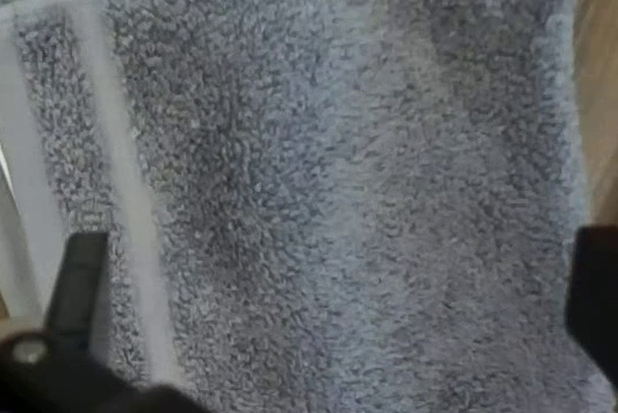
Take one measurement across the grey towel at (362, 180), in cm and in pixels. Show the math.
True size: about 17.2 cm
Endpoints: (17, 209), (580, 162)
Apparent size = sqrt((580 - 17)^2 + (209 - 162)^2) = 565 px
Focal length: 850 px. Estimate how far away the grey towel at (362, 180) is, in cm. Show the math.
Distance = focal length * true size / apparent size = 850 * 17.2 / 565 = 25.9 cm
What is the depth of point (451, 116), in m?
0.260
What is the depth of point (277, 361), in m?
0.276
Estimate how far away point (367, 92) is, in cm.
25.2
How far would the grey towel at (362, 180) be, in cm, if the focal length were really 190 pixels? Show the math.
Distance = focal length * true size / apparent size = 190 * 17.2 / 565 = 5.8 cm
